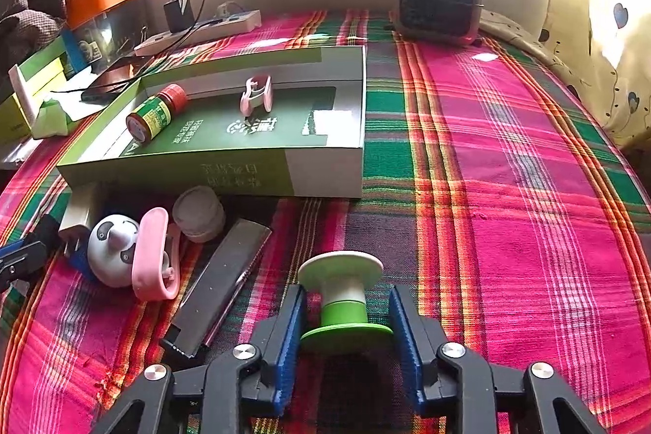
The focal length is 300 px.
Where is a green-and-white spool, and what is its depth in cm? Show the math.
Pixel: (342, 277)
Opposite edges: (340, 251), (347, 353)
Size in the image = sqrt((347 - 340)^2 + (353 - 251)^2) = 102 px
Real size: about 3.8 cm
Depth = focal length * real size / size in the image = 300 * 3.8 / 102 = 11.2 cm
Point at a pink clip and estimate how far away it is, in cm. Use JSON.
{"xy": [154, 266], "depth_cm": 11.7}
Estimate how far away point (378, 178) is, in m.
0.175
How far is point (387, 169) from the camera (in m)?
0.180
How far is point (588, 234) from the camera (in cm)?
14.2
